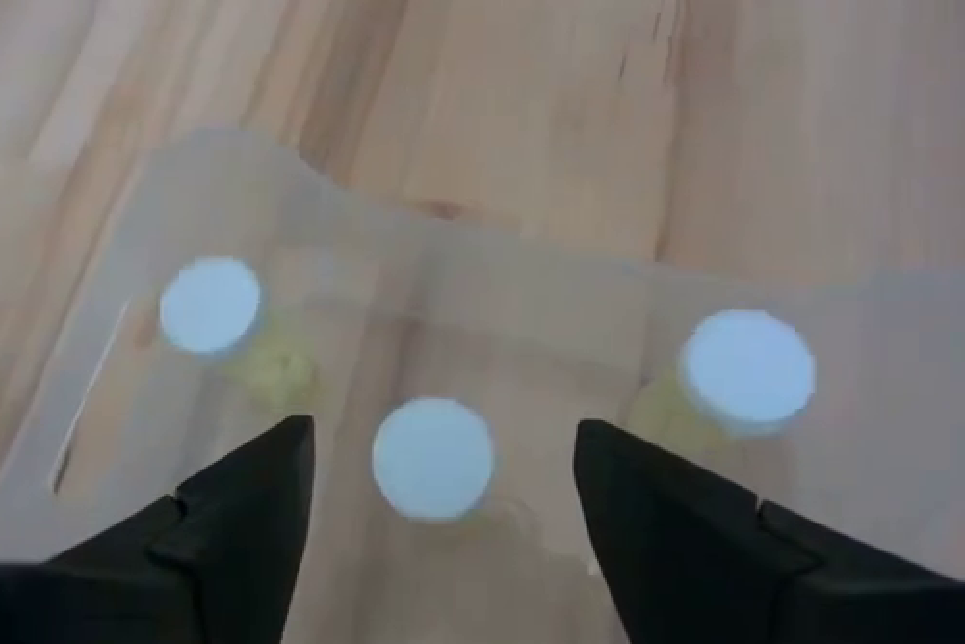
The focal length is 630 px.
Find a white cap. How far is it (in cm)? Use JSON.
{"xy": [748, 359], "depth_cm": 12.8}
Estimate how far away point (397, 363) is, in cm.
20.3
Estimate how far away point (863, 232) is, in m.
0.205
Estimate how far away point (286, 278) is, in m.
0.217
